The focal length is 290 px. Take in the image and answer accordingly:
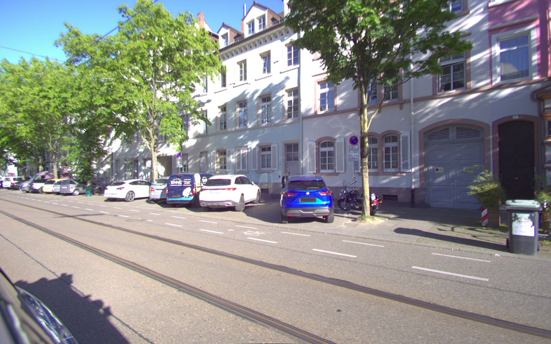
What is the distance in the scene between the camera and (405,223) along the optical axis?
9.58 m

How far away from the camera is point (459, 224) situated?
9203 mm

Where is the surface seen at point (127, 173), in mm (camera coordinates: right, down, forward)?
(-16215, 273, 32400)

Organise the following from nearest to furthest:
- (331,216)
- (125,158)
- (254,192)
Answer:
1. (331,216)
2. (254,192)
3. (125,158)

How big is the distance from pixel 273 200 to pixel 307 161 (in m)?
3.44

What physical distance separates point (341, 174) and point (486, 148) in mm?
6250

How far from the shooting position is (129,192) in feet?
63.0

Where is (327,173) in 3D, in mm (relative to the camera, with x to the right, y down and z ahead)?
(3170, 137, 16006)

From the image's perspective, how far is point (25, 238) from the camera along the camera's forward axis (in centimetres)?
763

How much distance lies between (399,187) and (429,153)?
1.96m

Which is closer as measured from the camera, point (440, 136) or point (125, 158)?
point (440, 136)

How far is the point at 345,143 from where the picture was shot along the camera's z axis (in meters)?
15.2

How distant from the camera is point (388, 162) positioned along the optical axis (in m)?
14.5

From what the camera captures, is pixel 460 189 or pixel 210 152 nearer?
pixel 460 189

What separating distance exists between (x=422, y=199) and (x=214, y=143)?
583 inches

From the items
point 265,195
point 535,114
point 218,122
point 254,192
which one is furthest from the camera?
point 218,122

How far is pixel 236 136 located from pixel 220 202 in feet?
29.6

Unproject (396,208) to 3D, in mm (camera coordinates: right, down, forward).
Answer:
(5853, 1709, 13374)

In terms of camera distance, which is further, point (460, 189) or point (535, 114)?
point (460, 189)

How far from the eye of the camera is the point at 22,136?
3066 cm

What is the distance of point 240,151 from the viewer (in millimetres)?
20123

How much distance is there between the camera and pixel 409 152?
13.1 meters

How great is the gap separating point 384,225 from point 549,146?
6.57m
